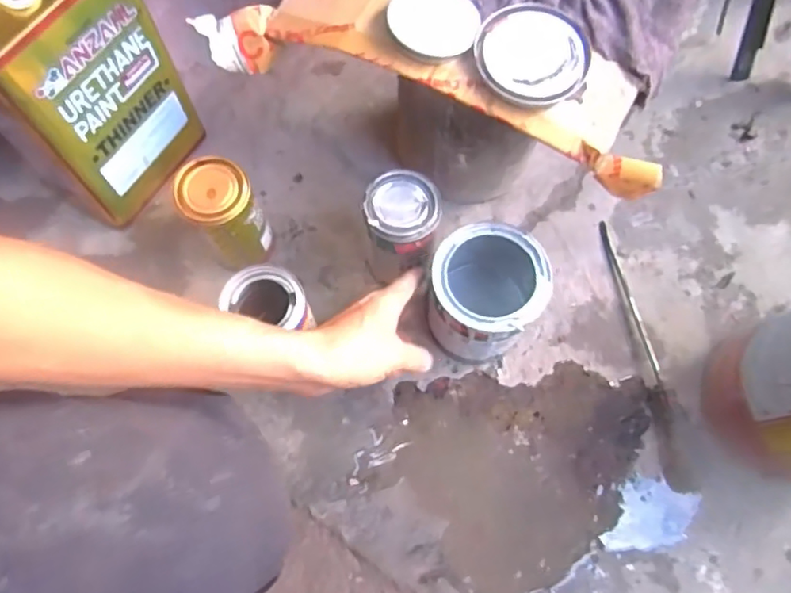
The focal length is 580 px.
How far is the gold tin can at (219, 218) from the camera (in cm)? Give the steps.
Endpoints: (187, 162), (266, 259)
True span ~ 13.1 cm
Apparent span = sqrt((266 - 187)**2 + (259 - 162)**2) = 125 px
Depth = focal length * true span / apparent span = 580 * 13.1 / 125 = 60.8 cm
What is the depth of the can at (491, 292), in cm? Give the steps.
Endpoints: (486, 221), (486, 362)
True span ~ 13.6 cm
Apparent span = 362 - 221 = 141 px
Depth = focal length * true span / apparent span = 580 * 13.6 / 141 = 55.9 cm
